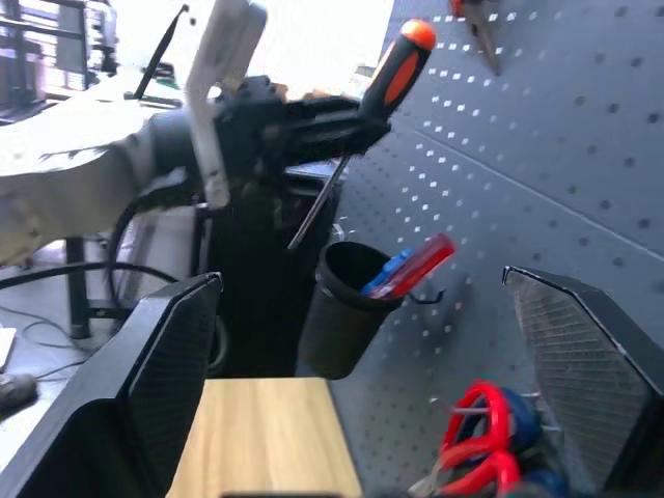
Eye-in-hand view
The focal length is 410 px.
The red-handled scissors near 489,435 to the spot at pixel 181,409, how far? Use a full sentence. A straight line from the red-handled scissors near 489,435 to the spot at pixel 181,409 would be 218 mm long.
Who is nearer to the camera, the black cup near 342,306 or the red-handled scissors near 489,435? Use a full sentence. Of the black cup near 342,306 and the red-handled scissors near 489,435, the lower depth value goes to the red-handled scissors.
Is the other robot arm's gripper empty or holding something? It is holding a screwdriver.
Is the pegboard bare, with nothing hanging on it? No, there are things hanging on the pegboard.
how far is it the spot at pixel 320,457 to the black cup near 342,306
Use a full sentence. Going straight from the spot at pixel 320,457 to the black cup near 342,306 covers 252 mm.
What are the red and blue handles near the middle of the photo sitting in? They are sitting in a black cup attached to the pegboard.
